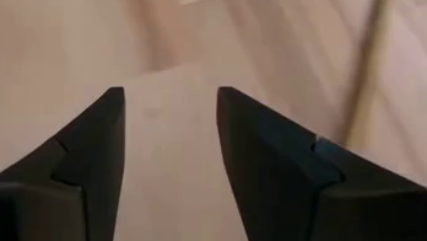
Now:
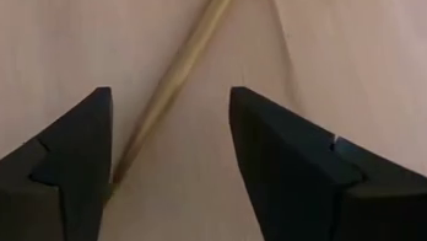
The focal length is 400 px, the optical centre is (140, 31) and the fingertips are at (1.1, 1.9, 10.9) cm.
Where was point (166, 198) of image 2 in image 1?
out of view
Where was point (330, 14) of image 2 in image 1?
[17, 73]
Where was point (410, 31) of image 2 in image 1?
[88, 79]
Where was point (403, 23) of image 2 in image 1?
[82, 74]
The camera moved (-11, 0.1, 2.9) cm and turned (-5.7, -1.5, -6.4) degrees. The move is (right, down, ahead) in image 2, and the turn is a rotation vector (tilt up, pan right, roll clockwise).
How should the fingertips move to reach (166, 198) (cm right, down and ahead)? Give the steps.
In image 1: out of view, so can't triangulate
Estimated depth ~ 11.3 cm
Right of the camera = (x - centre x) * depth / focal length = (166 - 140) * 11.3 / 400 = 0.7 cm
Down from the camera = (y - centre y) * depth / focal length = (198 - 31) * 11.3 / 400 = 4.7 cm
From the fingertips = (right, down, depth) - fingertips = (0.7, 4.7, 11.3) - (1.1, 1.9, 10.9) = (-0.4, 2.8, 0.4) cm
Is that point where the fingertips would close? no
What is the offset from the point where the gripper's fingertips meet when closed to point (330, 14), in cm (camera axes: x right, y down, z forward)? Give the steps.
In image 1: (17, 73)
Lens distortion: small
With the camera's turn undone = (17, 73) rotated by (5.7, 1.5, 6.4) degrees = (27, 20)
Parallax in x = 27 - 330 = -303 px
Pixels from centre = 27 - 140 = -113 px
Depth = (focal length * move right - pixels from centre * move ahead) / parallax = (400 * (-11) - (-113) * 2.9) / (-303) = (-4400 - (-327.7)) / (-303) = -4072.3 / (-303) = 13.4 cm
Right of the camera = (x - centre x) * depth / focal length = (330 - 140) * 13.4 / 400 = 6.4 cm
Down from the camera = (y - centre y) * depth / focal length = (14 - 31) * 13.4 / 400 = -0.6 cm
From the fingertips = (right, down, depth) - fingertips = (6.4, -0.6, 13.4) - (1.1, 1.9, 10.9) = (5.3, -2.5, 2.5) cm
Is that point where the fingertips would close? no
